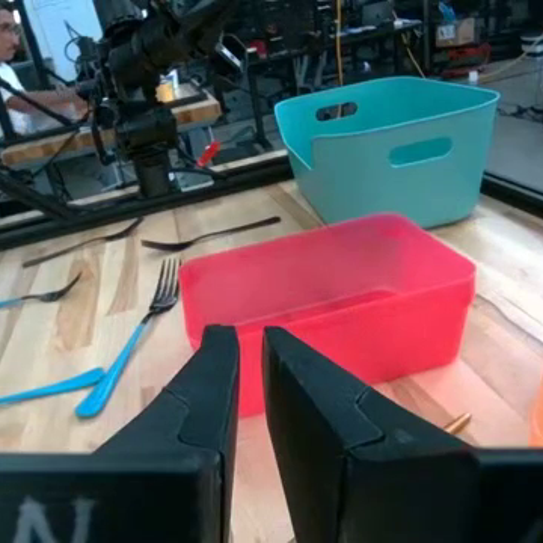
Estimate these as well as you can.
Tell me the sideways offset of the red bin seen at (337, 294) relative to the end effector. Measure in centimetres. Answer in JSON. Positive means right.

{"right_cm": 10}

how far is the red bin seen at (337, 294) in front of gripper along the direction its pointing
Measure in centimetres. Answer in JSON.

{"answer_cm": 29}

